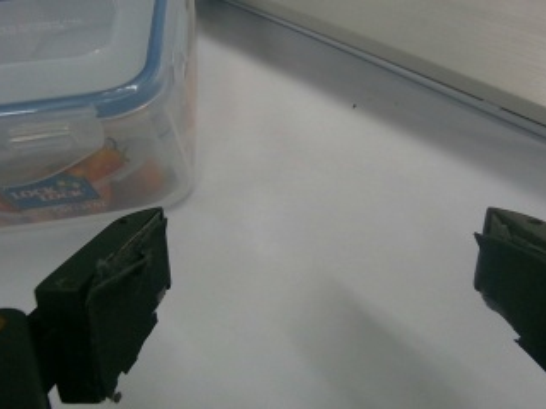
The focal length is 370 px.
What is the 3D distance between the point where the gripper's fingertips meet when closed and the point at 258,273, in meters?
0.052

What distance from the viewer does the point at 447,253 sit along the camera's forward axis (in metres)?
0.151

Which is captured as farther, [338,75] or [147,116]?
[338,75]

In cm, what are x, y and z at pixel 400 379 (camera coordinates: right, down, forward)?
(4.4, 6.1, 12.6)

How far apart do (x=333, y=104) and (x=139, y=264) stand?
160 mm

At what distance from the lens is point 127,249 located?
7.7 centimetres

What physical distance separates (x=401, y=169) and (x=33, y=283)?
0.173 m

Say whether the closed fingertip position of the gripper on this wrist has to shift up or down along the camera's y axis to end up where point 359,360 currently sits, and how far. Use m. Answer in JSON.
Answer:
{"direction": "down", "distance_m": 0.049}

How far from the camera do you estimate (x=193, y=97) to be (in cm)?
21.2

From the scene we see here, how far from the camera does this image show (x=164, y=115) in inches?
5.38

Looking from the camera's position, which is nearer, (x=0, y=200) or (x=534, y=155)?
(x=0, y=200)

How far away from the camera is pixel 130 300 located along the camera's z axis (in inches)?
3.02

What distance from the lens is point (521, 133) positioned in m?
0.183

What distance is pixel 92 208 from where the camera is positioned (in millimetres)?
167

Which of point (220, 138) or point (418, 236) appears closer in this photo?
point (418, 236)

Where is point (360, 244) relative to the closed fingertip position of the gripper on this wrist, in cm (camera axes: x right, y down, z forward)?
(2.4, 1.1, 4.5)

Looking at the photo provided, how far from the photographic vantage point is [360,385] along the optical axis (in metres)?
0.126

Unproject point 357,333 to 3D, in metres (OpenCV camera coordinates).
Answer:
(0.031, 0.048, 0.137)

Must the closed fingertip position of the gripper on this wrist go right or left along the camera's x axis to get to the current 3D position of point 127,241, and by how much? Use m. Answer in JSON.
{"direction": "left", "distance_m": 0.044}

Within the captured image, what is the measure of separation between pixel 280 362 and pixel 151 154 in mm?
93

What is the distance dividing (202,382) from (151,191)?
0.081 m

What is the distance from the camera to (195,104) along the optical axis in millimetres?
213

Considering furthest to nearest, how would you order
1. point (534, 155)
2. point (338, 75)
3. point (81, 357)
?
point (338, 75) → point (534, 155) → point (81, 357)

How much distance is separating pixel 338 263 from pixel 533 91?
133 mm

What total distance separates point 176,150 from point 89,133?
36 millimetres

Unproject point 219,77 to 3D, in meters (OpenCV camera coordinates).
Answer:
(-0.033, -0.079, 0.233)

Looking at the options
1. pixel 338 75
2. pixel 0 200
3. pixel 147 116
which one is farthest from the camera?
pixel 338 75
